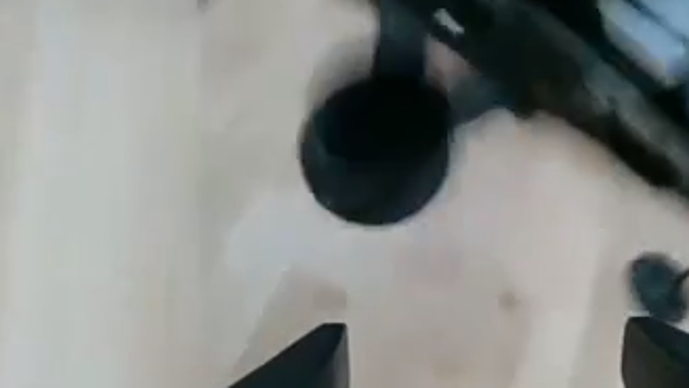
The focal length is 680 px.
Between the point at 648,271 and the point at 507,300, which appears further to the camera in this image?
the point at 648,271

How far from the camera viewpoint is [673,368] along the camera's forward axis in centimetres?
8.3

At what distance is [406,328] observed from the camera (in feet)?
1.63

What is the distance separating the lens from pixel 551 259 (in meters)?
0.58

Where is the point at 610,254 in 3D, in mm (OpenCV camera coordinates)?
(246, 56, 604)

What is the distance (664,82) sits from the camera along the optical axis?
0.658ft

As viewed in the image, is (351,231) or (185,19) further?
(351,231)

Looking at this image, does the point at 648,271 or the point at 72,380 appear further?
the point at 648,271

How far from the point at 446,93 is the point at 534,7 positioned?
3.5 centimetres

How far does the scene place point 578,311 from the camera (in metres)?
0.56

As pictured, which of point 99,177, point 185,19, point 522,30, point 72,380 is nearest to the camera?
point 522,30

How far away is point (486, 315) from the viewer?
525 mm

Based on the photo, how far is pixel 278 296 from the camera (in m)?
0.48

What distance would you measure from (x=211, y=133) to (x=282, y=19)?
0.14m

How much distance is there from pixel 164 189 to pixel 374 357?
22.0cm

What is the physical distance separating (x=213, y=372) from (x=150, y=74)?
0.19 m

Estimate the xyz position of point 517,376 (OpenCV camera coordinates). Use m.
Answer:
(0.134, 0.141, 0.507)

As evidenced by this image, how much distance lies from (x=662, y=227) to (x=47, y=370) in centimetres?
57.4

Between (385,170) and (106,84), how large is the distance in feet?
0.64

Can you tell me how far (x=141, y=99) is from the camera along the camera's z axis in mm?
344

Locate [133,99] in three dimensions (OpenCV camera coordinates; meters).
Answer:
(-0.100, -0.045, 0.342)

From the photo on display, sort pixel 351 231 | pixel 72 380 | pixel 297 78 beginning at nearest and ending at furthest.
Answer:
1. pixel 72 380
2. pixel 351 231
3. pixel 297 78

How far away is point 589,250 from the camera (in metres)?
0.60
